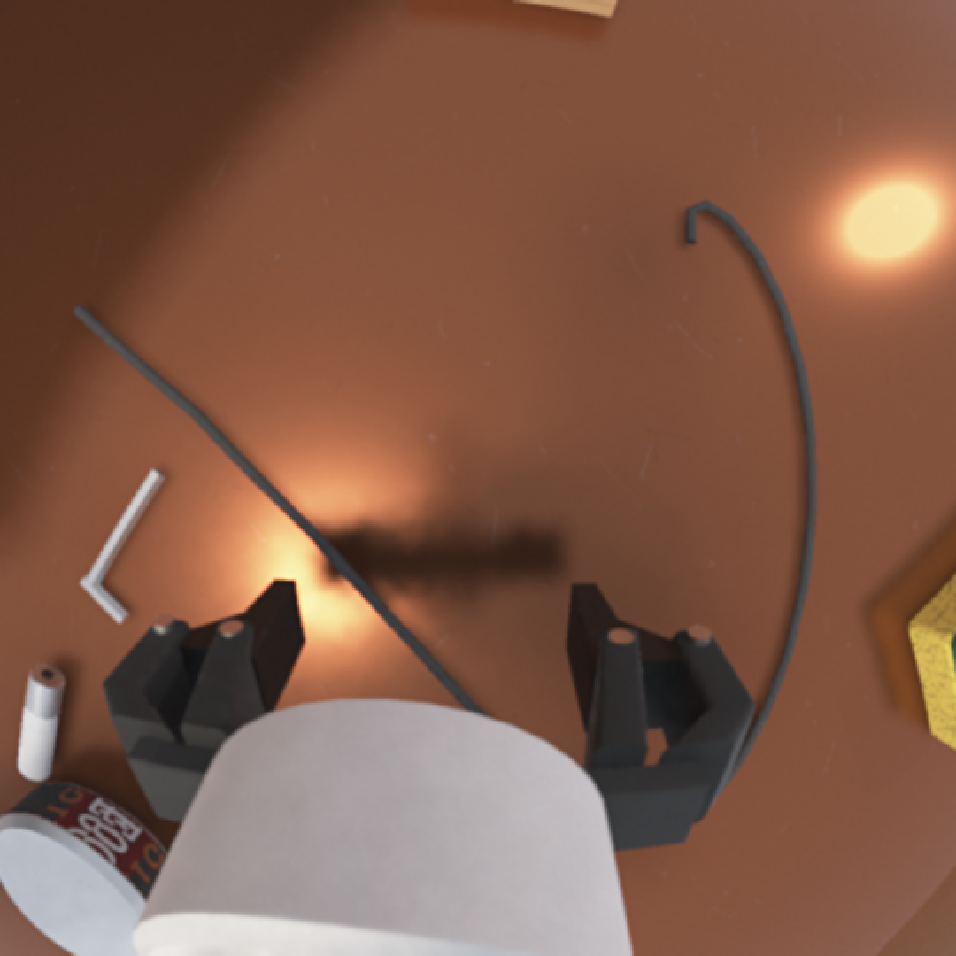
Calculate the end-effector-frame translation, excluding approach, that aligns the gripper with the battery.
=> Shift 0.149 m to the left and 0.065 m down.
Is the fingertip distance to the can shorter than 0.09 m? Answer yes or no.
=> No.
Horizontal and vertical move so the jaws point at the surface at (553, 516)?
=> 0.032 m to the right and 0.004 m up to line up with the surface at (553, 516).
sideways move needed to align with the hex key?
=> My estimate is 0.108 m to the left.
